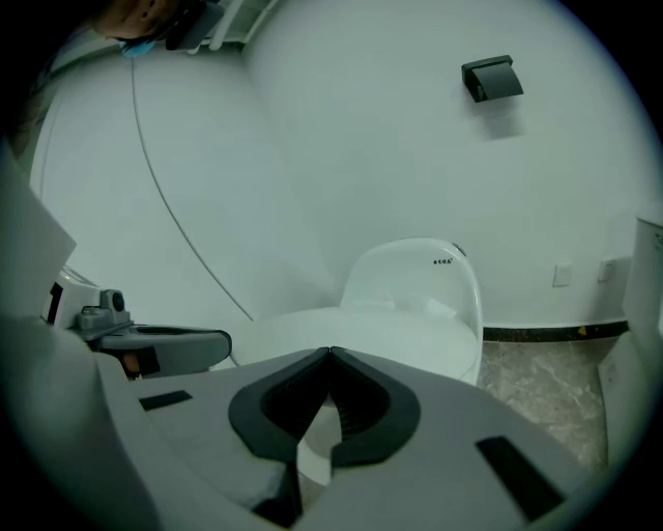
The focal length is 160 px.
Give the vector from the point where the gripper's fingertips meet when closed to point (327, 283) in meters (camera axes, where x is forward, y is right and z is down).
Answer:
(1.023, -0.023, 0.071)

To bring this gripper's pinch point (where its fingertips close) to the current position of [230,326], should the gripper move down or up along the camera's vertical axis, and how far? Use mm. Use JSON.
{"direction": "down", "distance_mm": 241}

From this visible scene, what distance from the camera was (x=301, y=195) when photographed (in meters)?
0.961

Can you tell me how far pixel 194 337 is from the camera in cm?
9.3

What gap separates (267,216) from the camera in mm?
852

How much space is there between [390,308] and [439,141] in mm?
619

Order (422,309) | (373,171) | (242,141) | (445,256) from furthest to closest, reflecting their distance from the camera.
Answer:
(242,141)
(373,171)
(422,309)
(445,256)

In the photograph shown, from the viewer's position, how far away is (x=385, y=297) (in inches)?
19.02

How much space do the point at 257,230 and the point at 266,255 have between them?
5.83 inches

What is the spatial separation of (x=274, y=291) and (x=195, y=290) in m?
0.404

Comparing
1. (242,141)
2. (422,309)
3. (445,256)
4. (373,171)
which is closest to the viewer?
(445,256)

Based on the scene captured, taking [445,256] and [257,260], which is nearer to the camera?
[445,256]

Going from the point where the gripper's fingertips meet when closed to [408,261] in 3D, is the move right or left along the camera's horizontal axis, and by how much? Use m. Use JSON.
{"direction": "right", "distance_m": 0.220}

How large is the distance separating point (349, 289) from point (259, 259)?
546 mm

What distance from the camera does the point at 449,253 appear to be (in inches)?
12.98

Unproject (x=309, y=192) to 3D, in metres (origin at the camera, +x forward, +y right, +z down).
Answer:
(0.913, -0.142, -0.461)

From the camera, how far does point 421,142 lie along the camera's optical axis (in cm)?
44.8

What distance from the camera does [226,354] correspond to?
11.6cm

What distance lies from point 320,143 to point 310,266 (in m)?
0.734

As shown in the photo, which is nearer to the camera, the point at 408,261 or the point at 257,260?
the point at 408,261

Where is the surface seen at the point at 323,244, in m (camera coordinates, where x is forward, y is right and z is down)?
(1.035, -0.055, -0.150)

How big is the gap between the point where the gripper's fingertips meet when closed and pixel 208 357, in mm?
99

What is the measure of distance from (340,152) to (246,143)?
0.621 meters

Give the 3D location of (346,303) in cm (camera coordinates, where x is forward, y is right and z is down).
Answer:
(52.7, 5.0, 12.6)

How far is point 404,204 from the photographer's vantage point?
0.608 m

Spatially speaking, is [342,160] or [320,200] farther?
[320,200]

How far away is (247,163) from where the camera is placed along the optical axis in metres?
0.765
